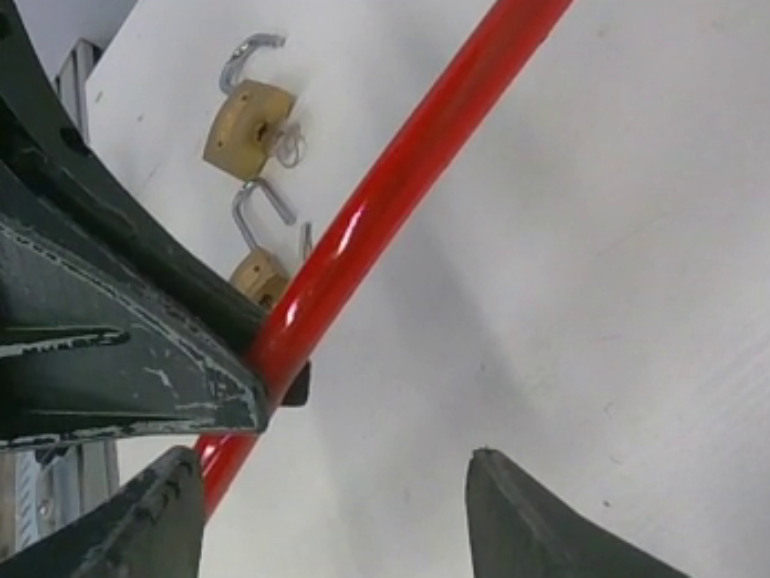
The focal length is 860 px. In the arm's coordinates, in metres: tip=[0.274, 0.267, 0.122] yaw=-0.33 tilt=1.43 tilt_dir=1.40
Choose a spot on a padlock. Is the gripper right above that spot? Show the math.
Padlock: pixel (248, 122)
Where the gripper would land: (656, 567)
Gap right in the picture ≈ -0.161 m
Gap up in the picture ≈ 0.241 m
Picture right, in the arm's axes = (cos(yaw), sin(yaw)) = (cos(-0.33), sin(-0.33)) = (0.946, -0.324)
Picture up, in the arm's axes = (-sin(yaw), cos(yaw)) = (0.324, 0.946)
Move = gap right · picture right + gap up · picture up = -0.161 · (0.946, -0.324) + 0.241 · (0.324, 0.946) = (-0.074, 0.280) m
Target = tip + move = (0.274, 0.267) + (-0.074, 0.280) = (0.200, 0.547) m
Distance to move = √((-0.074)² + 0.280²) = 0.290 m
Lined up (within 0.02 m)? 0.290 ≥ 0.02, so no
